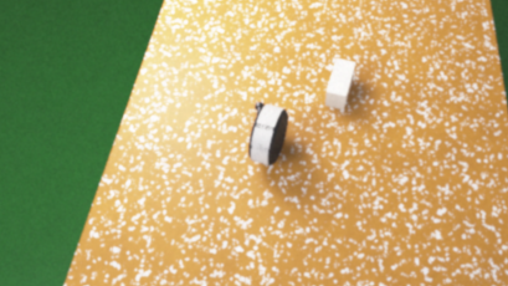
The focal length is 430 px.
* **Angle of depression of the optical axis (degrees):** 61
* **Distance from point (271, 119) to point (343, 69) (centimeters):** 17.1
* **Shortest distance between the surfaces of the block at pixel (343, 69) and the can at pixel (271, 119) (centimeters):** 7.5
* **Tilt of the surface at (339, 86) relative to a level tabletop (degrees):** 1
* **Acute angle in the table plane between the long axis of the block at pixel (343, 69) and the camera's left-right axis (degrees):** 71
